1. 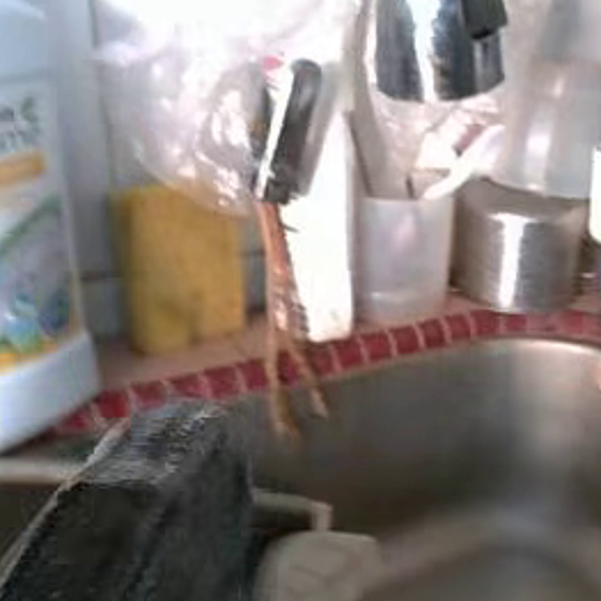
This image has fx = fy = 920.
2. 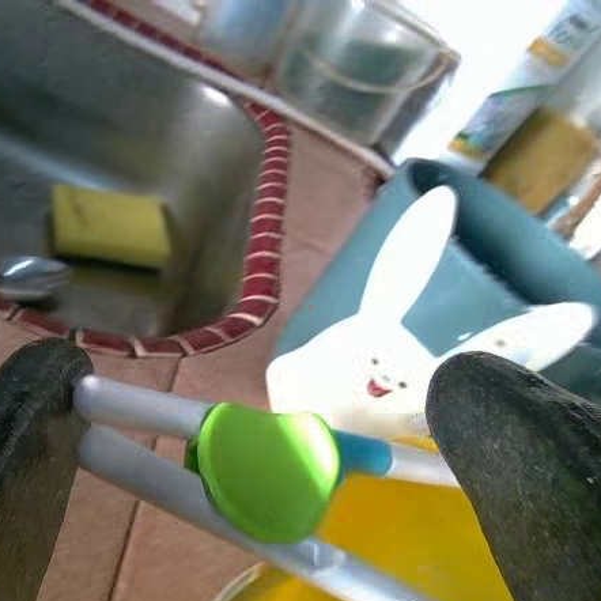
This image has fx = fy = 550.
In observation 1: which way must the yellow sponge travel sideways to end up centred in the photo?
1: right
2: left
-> 1
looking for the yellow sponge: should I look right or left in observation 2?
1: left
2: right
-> 1
